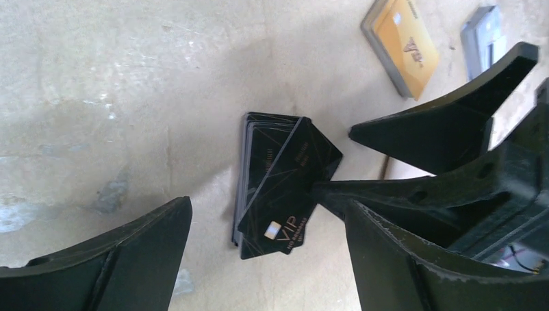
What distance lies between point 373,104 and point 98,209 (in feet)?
0.705

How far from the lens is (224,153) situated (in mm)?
181

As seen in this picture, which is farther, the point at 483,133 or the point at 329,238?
the point at 329,238

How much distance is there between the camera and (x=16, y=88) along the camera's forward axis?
0.400 ft

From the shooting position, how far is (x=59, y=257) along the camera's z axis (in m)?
0.073

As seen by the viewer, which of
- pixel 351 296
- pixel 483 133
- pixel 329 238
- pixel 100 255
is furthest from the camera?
pixel 351 296

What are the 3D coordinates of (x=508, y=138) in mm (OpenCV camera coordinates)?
(113, -8, 137)

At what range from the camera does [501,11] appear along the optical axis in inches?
14.42

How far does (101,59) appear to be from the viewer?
13.7 cm

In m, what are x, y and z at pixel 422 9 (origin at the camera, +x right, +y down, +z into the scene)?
(0.139, -0.136, 0.270)

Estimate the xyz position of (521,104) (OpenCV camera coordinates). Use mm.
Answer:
(407, -84, 469)

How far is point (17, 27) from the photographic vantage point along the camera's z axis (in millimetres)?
119

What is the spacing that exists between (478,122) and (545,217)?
0.086 metres

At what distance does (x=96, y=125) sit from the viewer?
0.460 ft

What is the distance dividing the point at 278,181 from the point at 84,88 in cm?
11.7

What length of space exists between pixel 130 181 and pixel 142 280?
0.236ft

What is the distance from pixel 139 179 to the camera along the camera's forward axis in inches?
6.11

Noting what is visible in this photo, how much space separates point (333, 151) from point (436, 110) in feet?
0.241

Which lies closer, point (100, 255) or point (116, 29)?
point (100, 255)

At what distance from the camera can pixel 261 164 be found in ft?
0.604

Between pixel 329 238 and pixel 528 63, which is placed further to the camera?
pixel 329 238

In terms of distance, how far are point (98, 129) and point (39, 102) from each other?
0.079 feet

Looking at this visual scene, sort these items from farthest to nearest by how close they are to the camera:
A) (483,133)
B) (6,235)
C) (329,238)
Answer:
(329,238)
(483,133)
(6,235)
